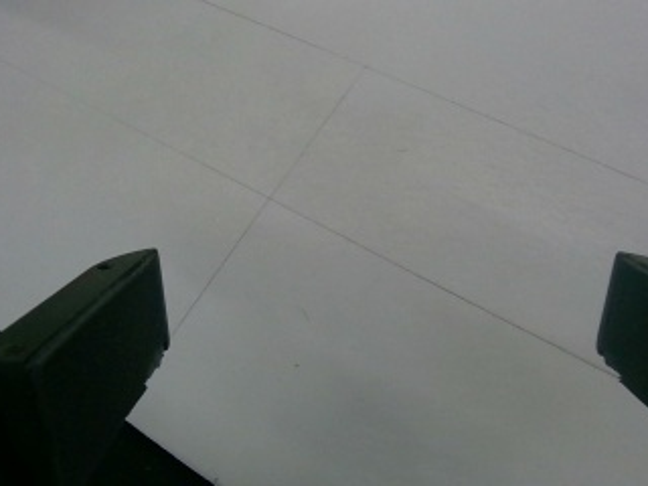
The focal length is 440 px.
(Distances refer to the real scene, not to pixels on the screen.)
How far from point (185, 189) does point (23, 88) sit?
0.389ft

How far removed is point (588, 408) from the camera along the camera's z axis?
16.4 centimetres

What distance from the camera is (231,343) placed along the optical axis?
183 millimetres

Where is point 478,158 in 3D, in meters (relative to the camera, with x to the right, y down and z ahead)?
(0.075, -0.041, 0.209)

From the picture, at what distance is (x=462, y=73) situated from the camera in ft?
0.755

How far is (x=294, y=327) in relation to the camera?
18.4 cm

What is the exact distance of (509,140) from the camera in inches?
8.36

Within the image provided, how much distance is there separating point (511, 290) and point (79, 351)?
0.542 feet

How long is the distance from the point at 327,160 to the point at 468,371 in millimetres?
115

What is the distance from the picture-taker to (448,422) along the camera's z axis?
166 mm

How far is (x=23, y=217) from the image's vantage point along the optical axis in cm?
21.3

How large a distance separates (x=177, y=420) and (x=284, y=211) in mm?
98

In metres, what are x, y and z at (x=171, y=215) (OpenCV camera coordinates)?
(-0.071, -0.013, 0.208)

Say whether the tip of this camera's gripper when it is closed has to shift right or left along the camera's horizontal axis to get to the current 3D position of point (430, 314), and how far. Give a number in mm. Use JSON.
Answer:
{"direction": "right", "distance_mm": 31}

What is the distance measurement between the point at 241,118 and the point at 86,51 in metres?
0.106

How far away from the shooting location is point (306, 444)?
0.167 meters

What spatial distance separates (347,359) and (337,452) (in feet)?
0.113

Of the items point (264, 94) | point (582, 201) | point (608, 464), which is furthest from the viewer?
point (264, 94)

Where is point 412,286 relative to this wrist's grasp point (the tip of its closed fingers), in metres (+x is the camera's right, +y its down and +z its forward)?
(0.025, 0.012, 0.075)

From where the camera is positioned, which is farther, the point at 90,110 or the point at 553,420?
the point at 90,110

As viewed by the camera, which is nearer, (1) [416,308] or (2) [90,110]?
(1) [416,308]

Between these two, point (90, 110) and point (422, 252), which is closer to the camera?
point (422, 252)

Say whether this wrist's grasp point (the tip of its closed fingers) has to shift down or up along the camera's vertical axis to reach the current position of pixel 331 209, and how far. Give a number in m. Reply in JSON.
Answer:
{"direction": "up", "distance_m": 0.022}

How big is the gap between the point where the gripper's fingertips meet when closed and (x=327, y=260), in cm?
8.4

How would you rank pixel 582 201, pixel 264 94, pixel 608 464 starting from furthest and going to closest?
pixel 264 94 > pixel 582 201 > pixel 608 464

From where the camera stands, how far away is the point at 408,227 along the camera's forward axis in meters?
0.198

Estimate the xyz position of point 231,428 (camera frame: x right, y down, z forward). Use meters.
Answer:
(-0.035, 0.071, 0.171)
